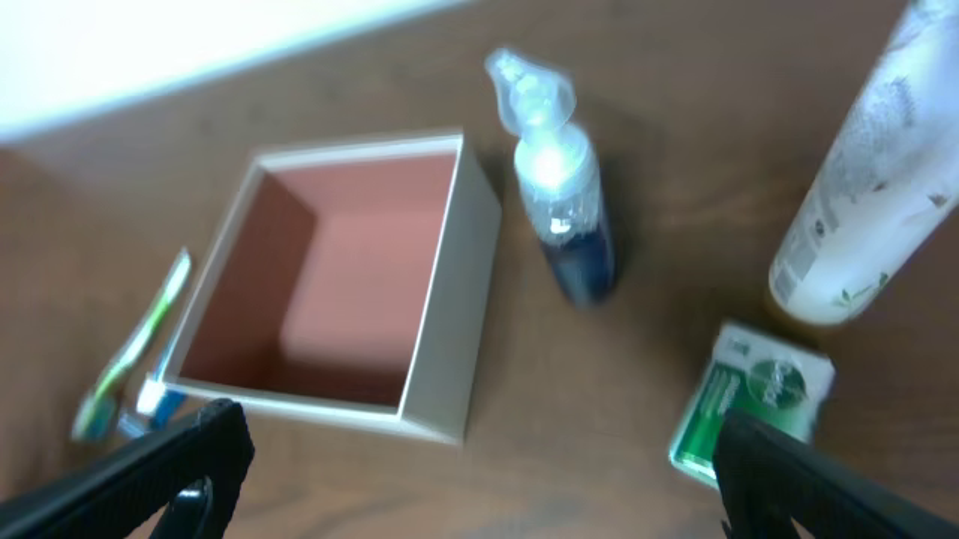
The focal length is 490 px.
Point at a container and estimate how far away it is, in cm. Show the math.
Pixel: (331, 327)
Opposite edges: (213, 247), (486, 294)
Size in the image = √((486 − 213)² + (294 − 247)²) = 277 px
Real size ≈ 20.6 cm
Depth = focal length × real size / size in the image = 490 × 20.6 / 277 = 36.4 cm
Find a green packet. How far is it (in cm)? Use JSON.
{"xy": [767, 379], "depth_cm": 26.0}
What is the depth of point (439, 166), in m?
0.37
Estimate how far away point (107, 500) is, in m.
0.06
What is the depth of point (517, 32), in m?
0.48
